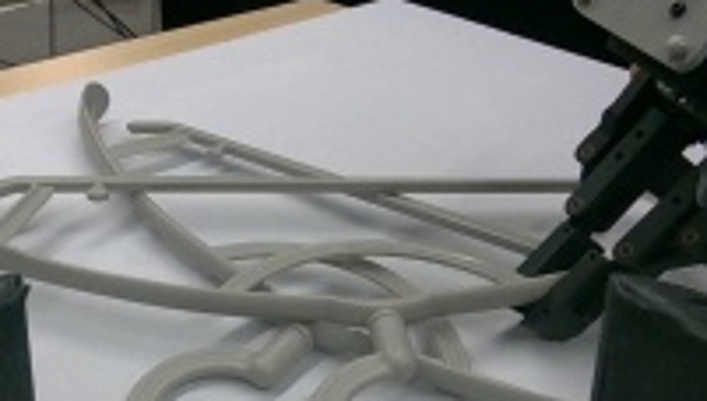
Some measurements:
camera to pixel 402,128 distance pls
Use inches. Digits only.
19
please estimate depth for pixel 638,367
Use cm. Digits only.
10
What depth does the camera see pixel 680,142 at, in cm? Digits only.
31
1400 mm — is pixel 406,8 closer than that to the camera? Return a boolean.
True
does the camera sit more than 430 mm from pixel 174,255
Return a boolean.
False
